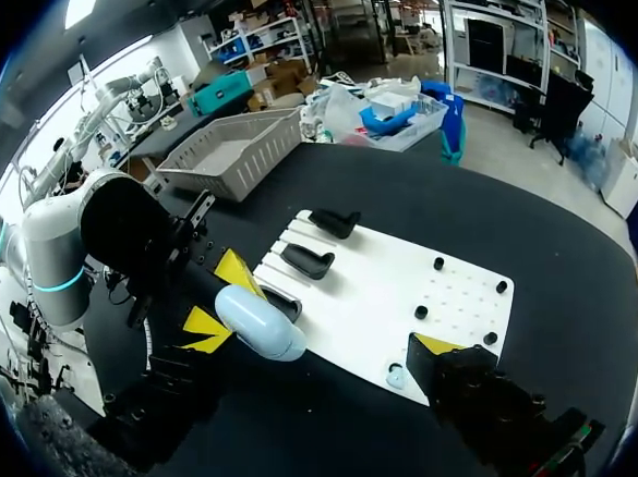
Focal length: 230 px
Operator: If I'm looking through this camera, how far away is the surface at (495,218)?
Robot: 0.254 metres
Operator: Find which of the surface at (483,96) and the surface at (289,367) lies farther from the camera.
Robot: the surface at (483,96)
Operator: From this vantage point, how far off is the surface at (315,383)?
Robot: 0.193 metres
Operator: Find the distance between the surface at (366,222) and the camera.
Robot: 0.301 metres
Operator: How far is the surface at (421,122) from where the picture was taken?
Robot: 0.557 metres
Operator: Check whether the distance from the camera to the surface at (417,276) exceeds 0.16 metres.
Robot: yes
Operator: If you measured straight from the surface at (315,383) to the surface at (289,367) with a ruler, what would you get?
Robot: 0.033 metres
